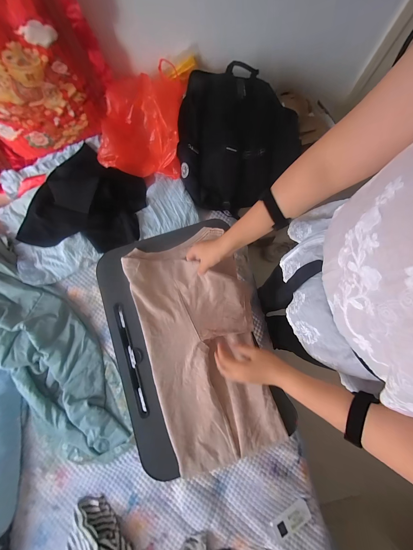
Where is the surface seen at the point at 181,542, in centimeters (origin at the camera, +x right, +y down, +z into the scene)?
(-8.1, 87.0, 68.8)

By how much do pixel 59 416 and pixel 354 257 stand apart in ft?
3.234

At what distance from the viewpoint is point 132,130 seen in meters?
0.811

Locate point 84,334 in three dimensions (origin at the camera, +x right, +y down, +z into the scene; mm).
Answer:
(-446, 217, 771)

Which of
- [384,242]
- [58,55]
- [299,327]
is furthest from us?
[58,55]

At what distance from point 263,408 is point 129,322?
41.4cm

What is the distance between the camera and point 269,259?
1.421m

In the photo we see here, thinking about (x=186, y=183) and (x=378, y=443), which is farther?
(x=186, y=183)

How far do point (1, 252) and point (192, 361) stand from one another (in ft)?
2.773

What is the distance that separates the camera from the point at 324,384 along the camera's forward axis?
38.1 cm

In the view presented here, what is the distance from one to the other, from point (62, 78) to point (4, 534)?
1.448m

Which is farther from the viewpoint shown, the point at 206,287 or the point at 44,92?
the point at 44,92

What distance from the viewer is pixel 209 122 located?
76.4 cm

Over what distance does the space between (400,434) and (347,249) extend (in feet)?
0.835

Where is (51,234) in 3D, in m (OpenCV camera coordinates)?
(-0.600, -0.159, 0.819)

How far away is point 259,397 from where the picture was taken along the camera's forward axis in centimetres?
53.3

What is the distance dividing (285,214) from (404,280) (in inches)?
8.89

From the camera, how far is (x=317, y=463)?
1406mm

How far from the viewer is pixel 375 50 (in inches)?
36.13

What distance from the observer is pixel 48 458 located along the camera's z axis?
0.746 metres

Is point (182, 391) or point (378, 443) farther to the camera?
point (182, 391)

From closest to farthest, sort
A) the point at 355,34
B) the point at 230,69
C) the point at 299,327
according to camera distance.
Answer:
the point at 299,327 < the point at 230,69 < the point at 355,34

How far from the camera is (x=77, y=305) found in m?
0.818
